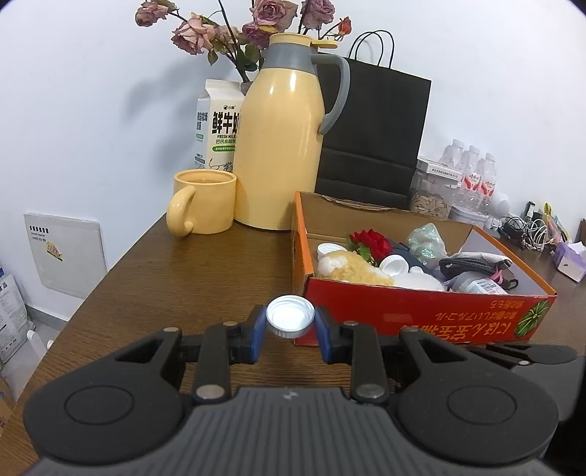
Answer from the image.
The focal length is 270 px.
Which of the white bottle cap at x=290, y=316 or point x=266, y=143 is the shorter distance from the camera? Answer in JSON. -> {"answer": "white bottle cap at x=290, y=316"}
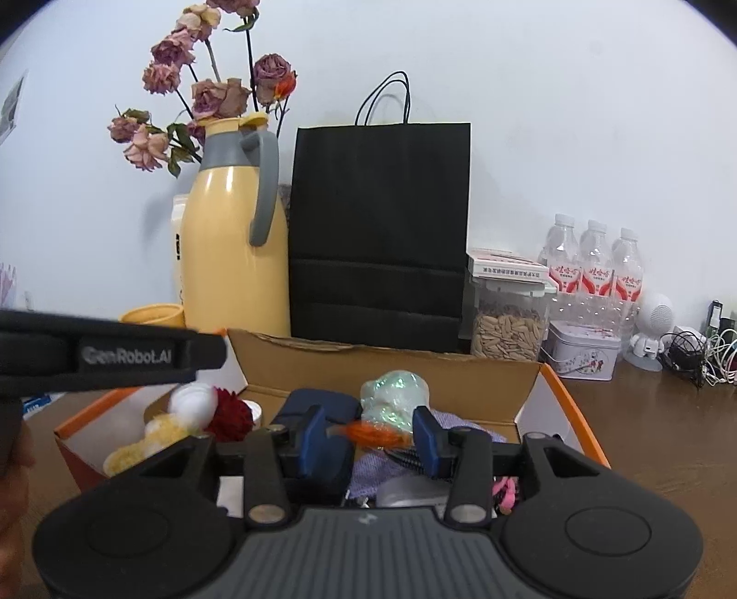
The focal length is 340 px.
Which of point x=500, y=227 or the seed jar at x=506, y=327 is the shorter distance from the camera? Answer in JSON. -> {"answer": "seed jar at x=506, y=327"}
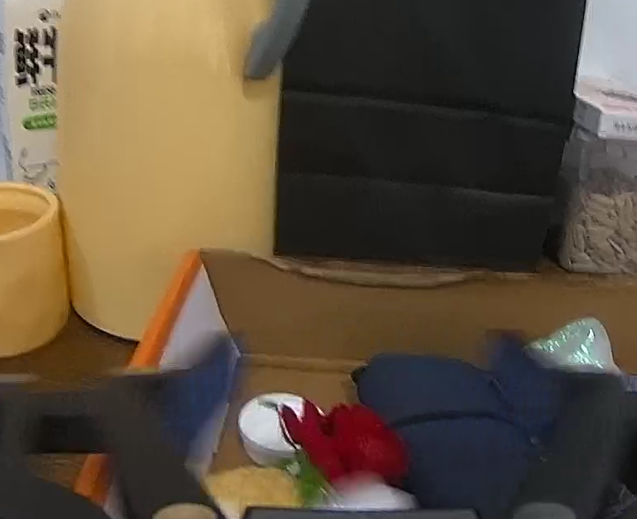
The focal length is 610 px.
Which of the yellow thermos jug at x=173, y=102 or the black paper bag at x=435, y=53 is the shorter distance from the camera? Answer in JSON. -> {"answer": "yellow thermos jug"}
